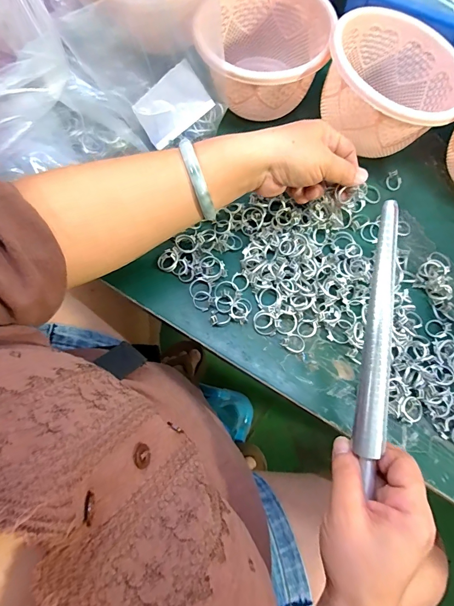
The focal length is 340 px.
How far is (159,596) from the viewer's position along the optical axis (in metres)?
0.16

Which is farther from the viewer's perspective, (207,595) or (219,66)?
(219,66)

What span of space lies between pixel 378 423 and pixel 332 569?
0.10 m

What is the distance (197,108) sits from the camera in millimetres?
358

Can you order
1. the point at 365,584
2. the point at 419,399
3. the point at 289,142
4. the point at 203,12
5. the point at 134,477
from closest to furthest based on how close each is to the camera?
the point at 134,477 < the point at 365,584 < the point at 289,142 < the point at 419,399 < the point at 203,12

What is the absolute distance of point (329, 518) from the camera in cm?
23.3

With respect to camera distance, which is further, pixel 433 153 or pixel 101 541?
pixel 433 153

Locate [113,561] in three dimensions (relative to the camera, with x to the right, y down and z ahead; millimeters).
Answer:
(-51, 116, 161)

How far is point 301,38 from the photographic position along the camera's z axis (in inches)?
16.00

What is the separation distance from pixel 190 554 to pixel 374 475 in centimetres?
15.6

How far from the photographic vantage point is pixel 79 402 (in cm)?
18.7

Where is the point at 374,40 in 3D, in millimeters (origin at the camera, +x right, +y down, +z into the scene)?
(167, -297, 374)

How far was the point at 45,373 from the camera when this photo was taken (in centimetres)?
19.4

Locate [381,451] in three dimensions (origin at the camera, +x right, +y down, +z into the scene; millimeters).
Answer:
(113, 108, 254)

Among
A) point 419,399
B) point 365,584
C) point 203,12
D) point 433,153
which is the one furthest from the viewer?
point 433,153

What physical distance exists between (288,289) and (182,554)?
227 millimetres

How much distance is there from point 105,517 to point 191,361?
0.66 metres

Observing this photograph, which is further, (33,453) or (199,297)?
(199,297)

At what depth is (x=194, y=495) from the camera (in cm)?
20.1

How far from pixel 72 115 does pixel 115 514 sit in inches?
13.71

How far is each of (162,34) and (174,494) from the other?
1.458ft

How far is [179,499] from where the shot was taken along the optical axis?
197 millimetres

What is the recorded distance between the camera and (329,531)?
229mm
